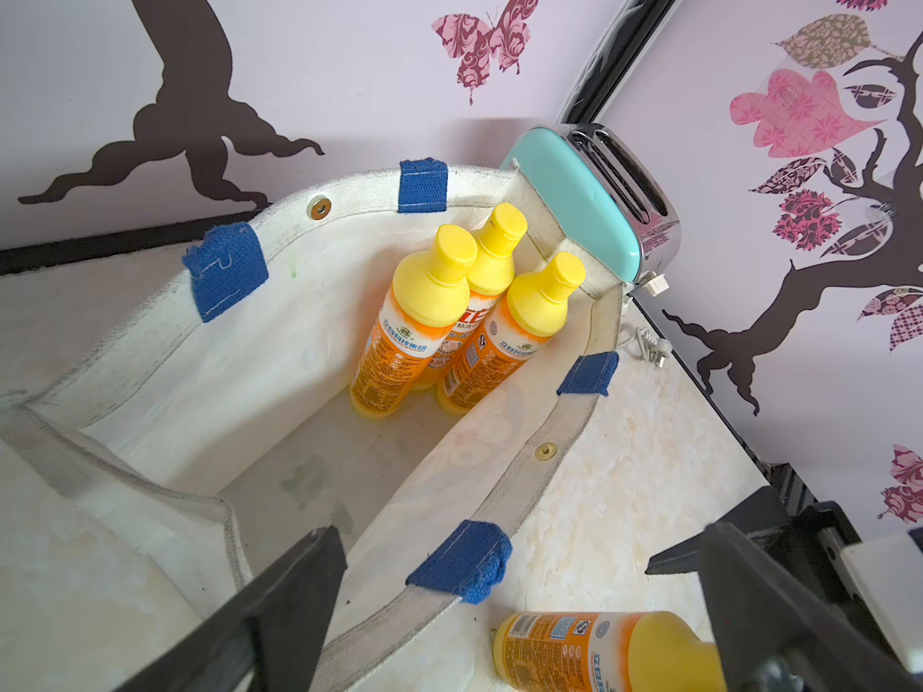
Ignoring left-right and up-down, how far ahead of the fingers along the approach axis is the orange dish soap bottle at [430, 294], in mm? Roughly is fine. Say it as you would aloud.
One hundred eighty millimetres.
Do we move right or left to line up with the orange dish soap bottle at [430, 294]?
Left.
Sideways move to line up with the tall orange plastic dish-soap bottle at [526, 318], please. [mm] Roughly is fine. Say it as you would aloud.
Right eight millimetres.
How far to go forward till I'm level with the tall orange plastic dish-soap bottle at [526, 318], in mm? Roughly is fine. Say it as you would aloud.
Two hundred fourteen millimetres.
